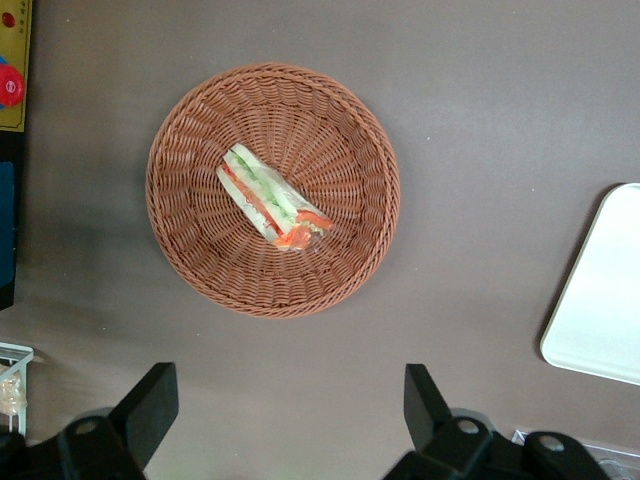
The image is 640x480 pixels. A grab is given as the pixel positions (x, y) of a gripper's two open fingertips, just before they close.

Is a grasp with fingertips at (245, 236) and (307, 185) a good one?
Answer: Yes

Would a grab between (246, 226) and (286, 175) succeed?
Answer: Yes

